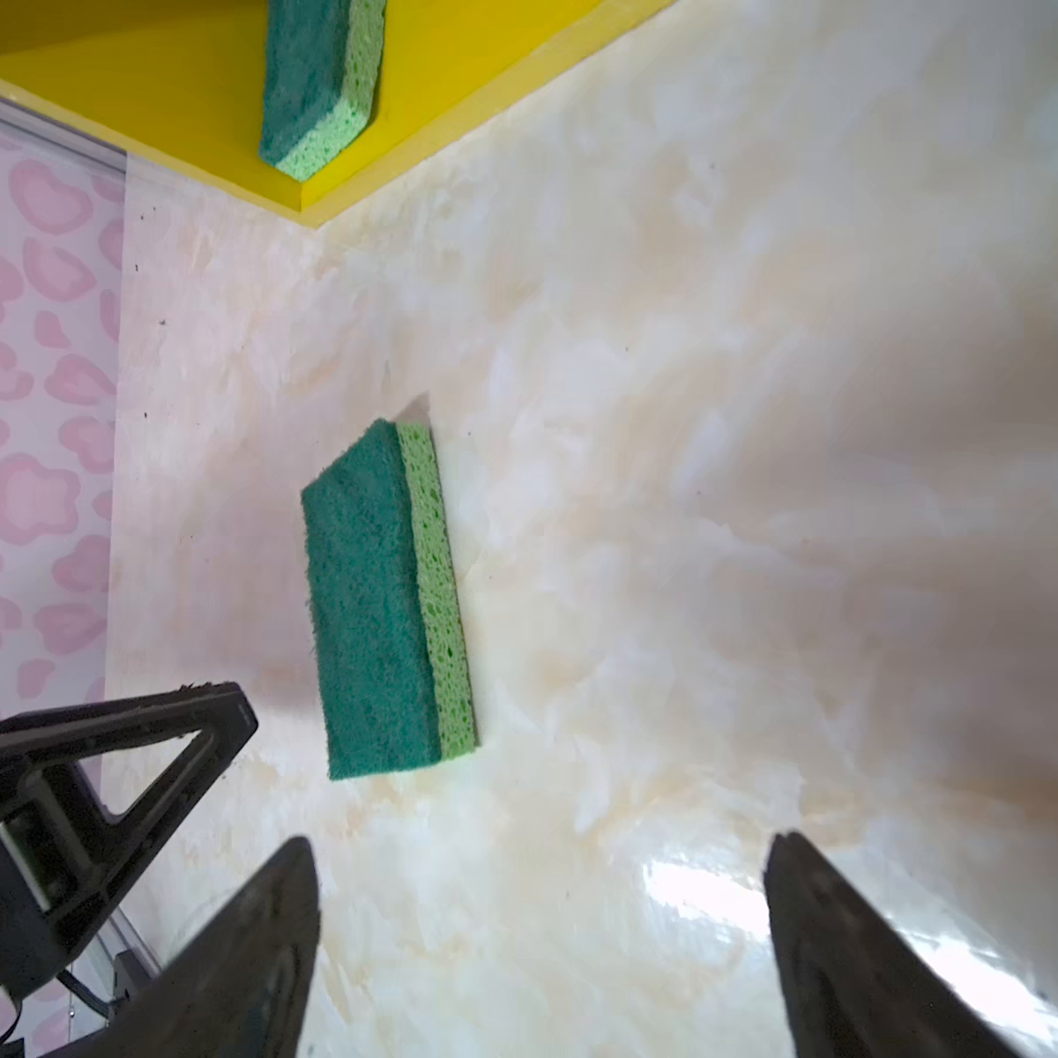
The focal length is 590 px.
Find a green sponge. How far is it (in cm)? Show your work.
Pixel: (382, 578)
Edges: (365, 433), (404, 769)
Size in the image = sqrt((404 - 365)^2 + (769 - 433)^2) = 338 px
True size: about 11.3 cm
Distance from the camera = focal length * true size / size in the image = 590 * 11.3 / 338 = 19.7 cm
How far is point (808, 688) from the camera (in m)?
0.13
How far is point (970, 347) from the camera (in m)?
0.11
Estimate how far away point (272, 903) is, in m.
0.08
